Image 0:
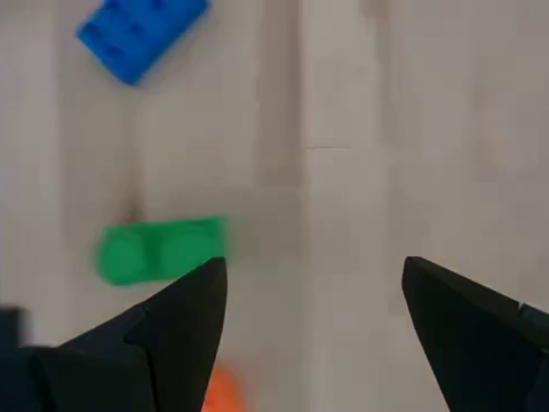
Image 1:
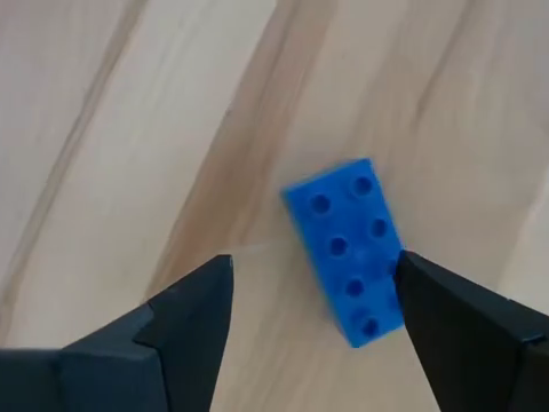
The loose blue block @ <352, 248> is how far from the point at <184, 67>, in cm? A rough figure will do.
9 cm
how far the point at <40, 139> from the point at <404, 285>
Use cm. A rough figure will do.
13 cm
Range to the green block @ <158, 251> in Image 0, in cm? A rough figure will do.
20 cm
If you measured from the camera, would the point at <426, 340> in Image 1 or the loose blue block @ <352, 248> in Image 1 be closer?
The point at <426, 340> in Image 1
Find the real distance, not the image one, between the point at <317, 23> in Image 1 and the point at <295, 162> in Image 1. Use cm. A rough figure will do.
6 cm
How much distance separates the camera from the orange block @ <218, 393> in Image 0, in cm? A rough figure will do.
21 cm
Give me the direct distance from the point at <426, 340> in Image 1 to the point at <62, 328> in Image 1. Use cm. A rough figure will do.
13 cm
